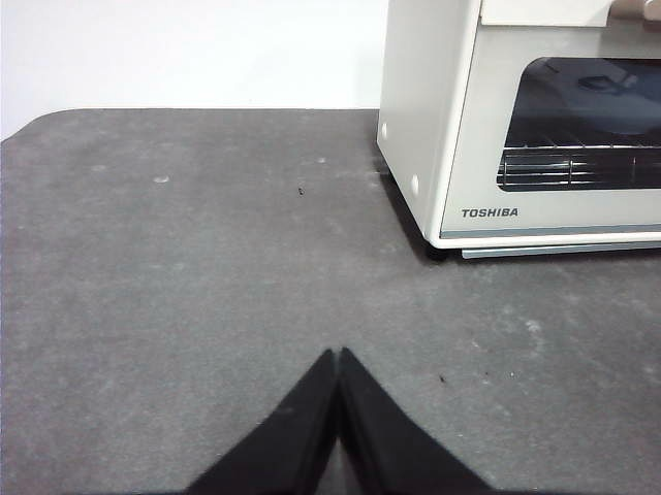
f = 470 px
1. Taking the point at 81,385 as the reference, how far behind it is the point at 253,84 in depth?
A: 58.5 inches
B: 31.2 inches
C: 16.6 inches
C
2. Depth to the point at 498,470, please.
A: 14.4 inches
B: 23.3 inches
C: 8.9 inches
C
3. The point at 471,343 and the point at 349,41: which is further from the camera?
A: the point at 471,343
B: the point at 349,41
B
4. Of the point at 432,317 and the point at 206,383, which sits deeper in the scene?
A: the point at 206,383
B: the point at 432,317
B
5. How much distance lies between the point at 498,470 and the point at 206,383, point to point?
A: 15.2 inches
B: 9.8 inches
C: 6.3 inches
C
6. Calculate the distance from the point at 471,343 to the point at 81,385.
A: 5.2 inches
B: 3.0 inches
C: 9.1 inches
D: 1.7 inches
C
